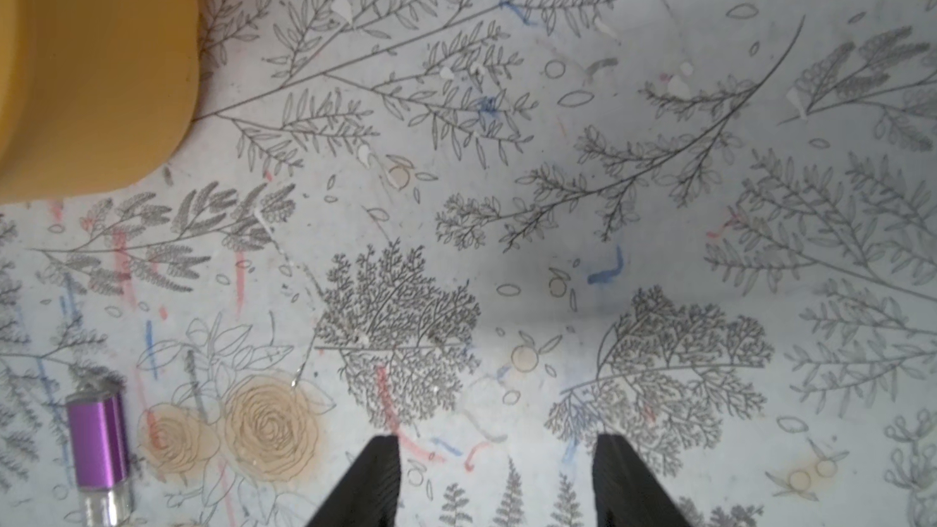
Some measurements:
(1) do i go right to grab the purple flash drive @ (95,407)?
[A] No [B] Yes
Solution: A
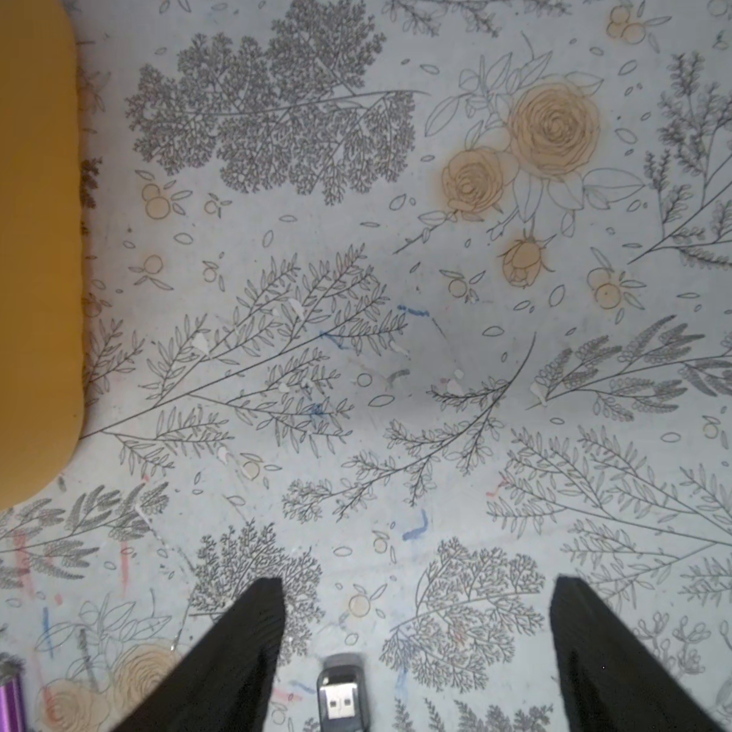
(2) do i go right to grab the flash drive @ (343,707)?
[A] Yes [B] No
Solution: B
